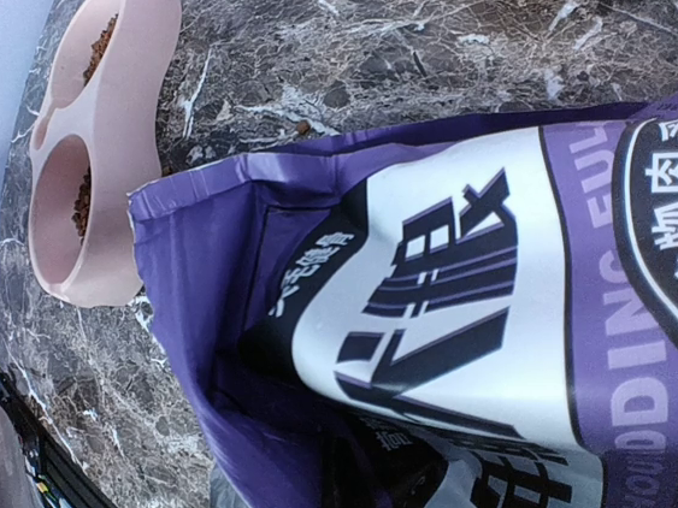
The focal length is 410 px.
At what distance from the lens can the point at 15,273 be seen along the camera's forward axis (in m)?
0.44

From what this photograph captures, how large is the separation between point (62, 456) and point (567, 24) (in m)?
0.59

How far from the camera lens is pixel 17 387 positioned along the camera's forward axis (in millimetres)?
432

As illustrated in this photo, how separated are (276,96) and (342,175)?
15.0 cm

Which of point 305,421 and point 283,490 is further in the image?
point 305,421

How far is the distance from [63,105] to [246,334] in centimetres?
35.6

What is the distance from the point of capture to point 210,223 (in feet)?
0.35

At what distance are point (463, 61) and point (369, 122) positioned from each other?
0.190 feet

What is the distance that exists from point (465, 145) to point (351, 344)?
0.149 feet

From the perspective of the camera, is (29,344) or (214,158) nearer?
(214,158)

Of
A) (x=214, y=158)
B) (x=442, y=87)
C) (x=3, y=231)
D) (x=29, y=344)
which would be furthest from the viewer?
(x=3, y=231)

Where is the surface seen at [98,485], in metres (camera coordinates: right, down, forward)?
(-0.238, 0.235, 0.320)

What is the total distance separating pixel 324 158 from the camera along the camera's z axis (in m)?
0.11

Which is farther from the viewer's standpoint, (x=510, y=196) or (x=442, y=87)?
(x=442, y=87)

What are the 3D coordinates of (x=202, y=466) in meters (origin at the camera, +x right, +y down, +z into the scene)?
(-0.092, 0.147, 0.249)

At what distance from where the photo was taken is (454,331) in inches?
2.31

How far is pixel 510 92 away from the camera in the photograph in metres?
0.17

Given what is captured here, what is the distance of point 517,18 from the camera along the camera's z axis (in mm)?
170

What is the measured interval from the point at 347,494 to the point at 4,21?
0.81 metres

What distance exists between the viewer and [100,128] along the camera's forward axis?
0.834ft

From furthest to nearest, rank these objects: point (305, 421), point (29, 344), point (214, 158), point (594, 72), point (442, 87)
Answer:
point (29, 344)
point (214, 158)
point (442, 87)
point (594, 72)
point (305, 421)

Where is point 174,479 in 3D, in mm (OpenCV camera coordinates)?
(-123, 172, 264)

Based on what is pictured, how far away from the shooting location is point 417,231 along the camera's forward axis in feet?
0.26
